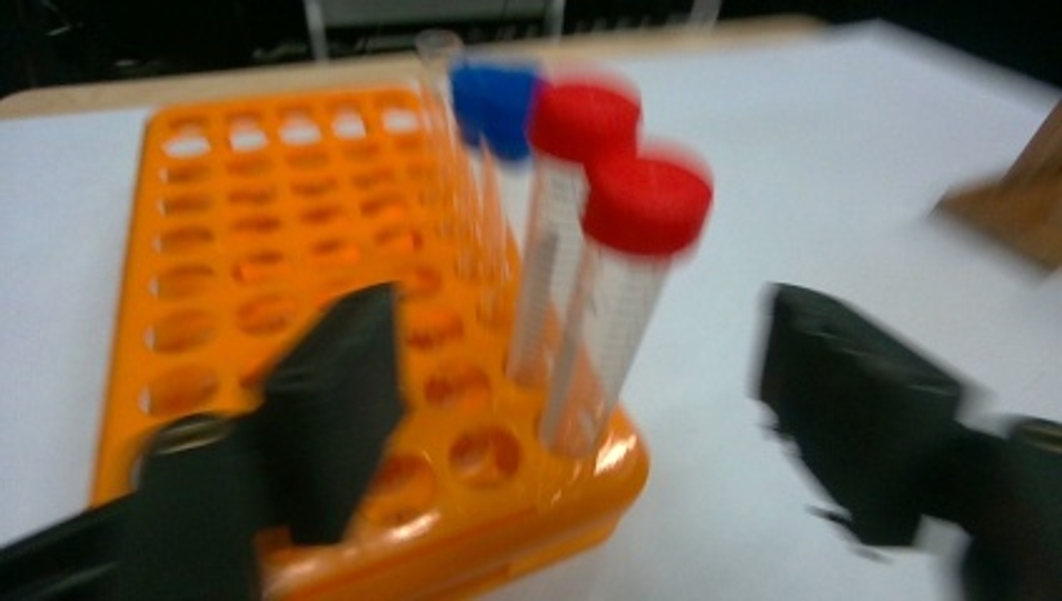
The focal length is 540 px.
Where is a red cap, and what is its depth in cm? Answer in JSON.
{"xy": [649, 186], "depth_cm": 8.5}
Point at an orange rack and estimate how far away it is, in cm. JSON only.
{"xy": [299, 189], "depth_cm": 21.4}
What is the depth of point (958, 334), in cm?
25.4
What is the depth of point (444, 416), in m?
0.142
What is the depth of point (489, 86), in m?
0.125
